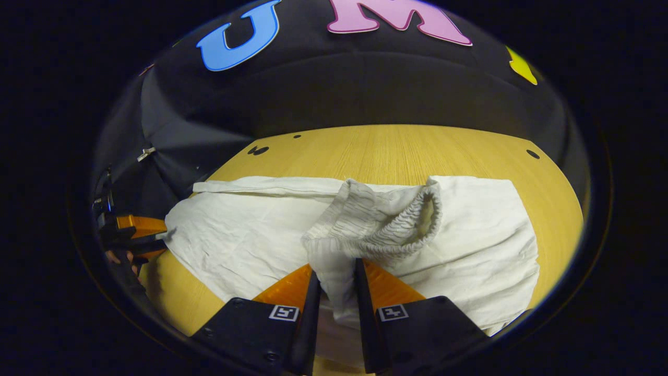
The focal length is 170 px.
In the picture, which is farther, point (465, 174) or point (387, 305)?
point (465, 174)

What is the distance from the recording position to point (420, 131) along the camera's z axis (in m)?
0.39

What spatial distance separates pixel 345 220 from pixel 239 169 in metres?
0.36

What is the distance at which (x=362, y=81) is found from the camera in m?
0.34

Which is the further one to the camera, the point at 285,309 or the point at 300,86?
the point at 300,86

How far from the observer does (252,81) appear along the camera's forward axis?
1.134 feet

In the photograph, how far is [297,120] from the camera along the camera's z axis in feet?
1.59

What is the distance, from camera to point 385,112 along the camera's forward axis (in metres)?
0.42

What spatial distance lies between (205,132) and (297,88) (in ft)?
1.35

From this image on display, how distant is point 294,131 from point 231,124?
251 mm

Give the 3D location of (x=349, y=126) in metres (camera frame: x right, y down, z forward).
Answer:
(0.045, -0.236, 0.487)

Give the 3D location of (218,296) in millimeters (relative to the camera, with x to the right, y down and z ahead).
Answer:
(-128, 130, 114)

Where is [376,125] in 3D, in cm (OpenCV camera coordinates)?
(12.6, -23.0, 46.1)

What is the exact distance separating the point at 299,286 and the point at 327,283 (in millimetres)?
24

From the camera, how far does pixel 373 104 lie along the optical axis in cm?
40.2

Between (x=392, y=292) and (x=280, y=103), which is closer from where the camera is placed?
(x=392, y=292)

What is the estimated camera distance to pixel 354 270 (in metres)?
0.12

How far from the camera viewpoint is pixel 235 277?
140 mm

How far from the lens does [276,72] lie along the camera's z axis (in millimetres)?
328

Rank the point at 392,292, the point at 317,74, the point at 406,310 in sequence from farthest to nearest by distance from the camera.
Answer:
the point at 317,74
the point at 392,292
the point at 406,310

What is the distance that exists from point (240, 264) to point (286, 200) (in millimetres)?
122

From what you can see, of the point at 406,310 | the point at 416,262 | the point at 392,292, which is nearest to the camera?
the point at 406,310

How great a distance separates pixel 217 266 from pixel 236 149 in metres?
0.57
